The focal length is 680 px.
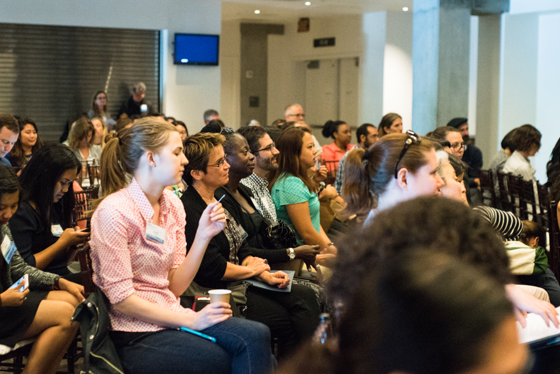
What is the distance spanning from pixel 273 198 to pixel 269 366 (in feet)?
5.42

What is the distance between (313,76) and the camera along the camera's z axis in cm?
1454

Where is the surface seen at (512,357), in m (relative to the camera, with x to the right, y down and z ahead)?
(0.25, 0.18, 0.73)

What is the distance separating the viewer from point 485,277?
0.74 m

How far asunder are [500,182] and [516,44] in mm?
6221

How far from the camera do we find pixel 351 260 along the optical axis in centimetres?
90

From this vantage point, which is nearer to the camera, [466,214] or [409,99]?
[466,214]

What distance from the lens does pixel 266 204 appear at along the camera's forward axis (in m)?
3.71

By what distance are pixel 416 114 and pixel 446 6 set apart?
1.66 metres

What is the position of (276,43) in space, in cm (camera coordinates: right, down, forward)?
(-8, -315, 1489)

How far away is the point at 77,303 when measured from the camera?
303 cm

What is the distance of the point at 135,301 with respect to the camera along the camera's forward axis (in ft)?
7.64

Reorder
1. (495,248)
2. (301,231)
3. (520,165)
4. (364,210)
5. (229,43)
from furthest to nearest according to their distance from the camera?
(229,43) > (520,165) > (301,231) > (364,210) > (495,248)

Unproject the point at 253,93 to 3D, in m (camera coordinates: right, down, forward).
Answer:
(-0.58, -2.05, 14.83)

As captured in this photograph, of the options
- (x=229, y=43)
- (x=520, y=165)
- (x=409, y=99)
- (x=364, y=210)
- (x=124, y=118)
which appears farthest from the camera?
(x=229, y=43)

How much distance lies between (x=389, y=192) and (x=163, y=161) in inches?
35.7

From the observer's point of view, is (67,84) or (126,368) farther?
(67,84)

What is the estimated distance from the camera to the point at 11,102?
9.91m

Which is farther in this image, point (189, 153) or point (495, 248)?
point (189, 153)

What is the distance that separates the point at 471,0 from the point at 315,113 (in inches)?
190

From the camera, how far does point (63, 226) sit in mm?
3591

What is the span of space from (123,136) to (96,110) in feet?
25.5

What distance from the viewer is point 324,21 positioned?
1377 centimetres
